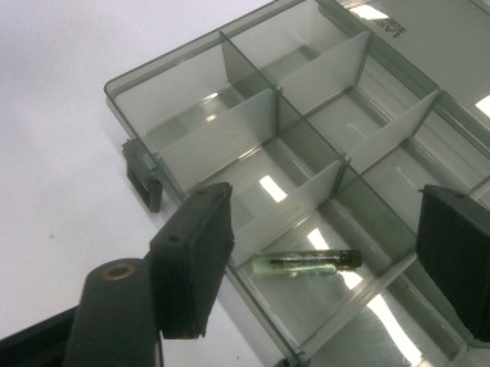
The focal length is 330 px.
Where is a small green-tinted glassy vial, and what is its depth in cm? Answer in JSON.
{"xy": [308, 260], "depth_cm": 16.0}
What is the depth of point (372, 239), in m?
0.167
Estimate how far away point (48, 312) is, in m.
0.148
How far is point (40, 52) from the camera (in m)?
0.211
